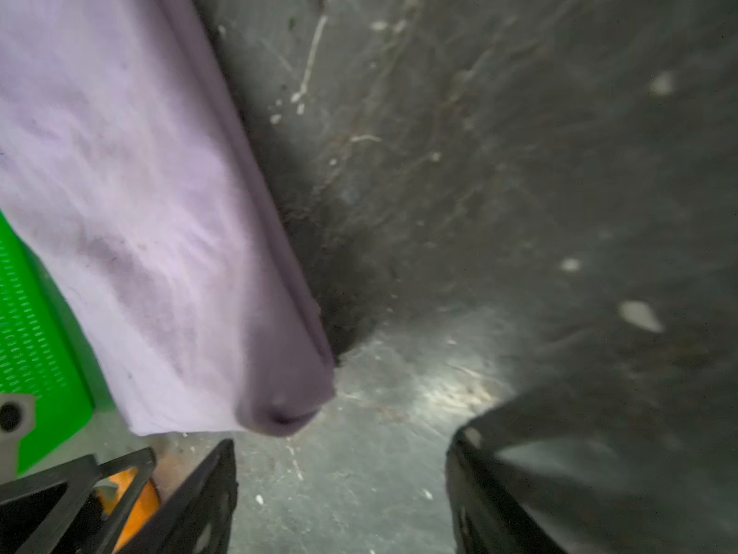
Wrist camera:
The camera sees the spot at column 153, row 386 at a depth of fifteen centimetres.
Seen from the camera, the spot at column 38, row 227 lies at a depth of fourteen centimetres.
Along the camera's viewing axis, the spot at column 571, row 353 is seven centimetres out.
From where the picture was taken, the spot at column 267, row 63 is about nine centimetres away.
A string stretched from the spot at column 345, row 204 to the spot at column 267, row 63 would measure five centimetres.
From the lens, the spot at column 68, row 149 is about eleven centimetres away.
